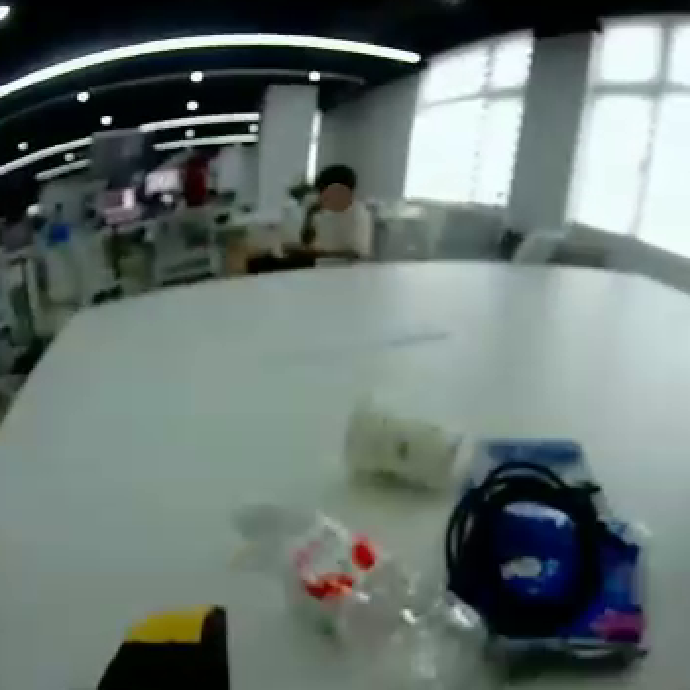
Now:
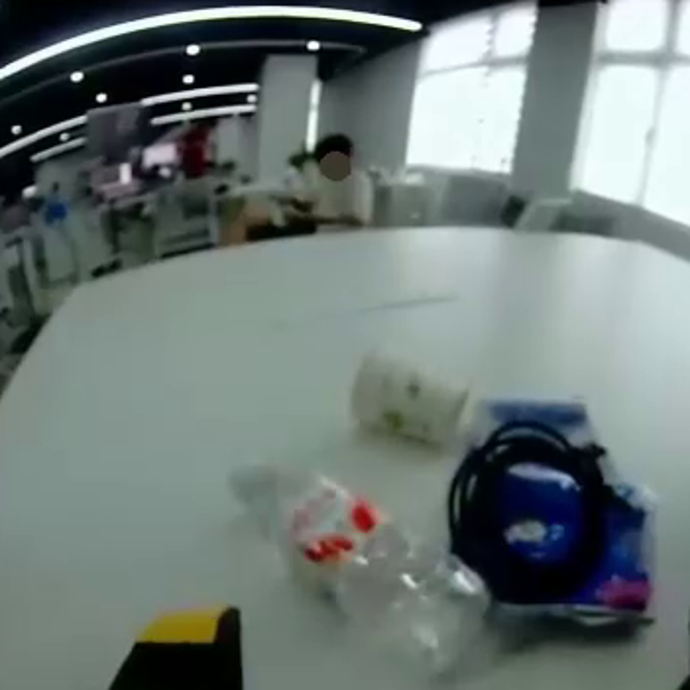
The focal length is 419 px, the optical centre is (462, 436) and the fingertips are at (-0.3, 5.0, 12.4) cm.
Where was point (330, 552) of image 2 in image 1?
[331, 588]
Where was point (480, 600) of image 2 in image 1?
[477, 635]
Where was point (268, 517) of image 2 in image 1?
[269, 555]
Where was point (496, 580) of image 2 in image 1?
[493, 616]
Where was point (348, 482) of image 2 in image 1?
[348, 521]
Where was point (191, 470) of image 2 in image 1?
[191, 505]
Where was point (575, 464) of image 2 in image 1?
[569, 502]
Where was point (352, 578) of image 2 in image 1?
[353, 614]
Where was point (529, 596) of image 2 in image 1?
[526, 631]
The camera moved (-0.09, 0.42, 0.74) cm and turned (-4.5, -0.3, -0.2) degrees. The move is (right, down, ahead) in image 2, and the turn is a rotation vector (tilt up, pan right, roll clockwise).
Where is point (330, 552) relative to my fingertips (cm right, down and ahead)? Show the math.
Same point in image 1: (331, 588)
Lens distortion: too large to triangulate
Depth by eye ≈ 19.4 cm
Right of the camera ≈ -6.6 cm
Down from the camera ≈ 5.7 cm
From the fingertips = (right, down, depth) - fingertips = (-6.6, 5.7, 19.4) - (-0.3, 5.0, 12.4) = (-6.3, 0.7, 7.0) cm
Would the fingertips close on that exact spot? no
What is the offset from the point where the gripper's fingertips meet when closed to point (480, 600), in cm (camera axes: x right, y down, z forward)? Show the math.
Same point in image 1: (477, 635)
Lens distortion: too large to triangulate
Depth by eye ≈ 20.8 cm
Right of the camera ≈ 0.9 cm
Down from the camera ≈ 8.6 cm
From the fingertips = (right, down, depth) - fingertips = (0.9, 8.6, 20.8) - (-0.3, 5.0, 12.4) = (1.2, 3.6, 8.4) cm
Would the fingertips close on that exact spot? no
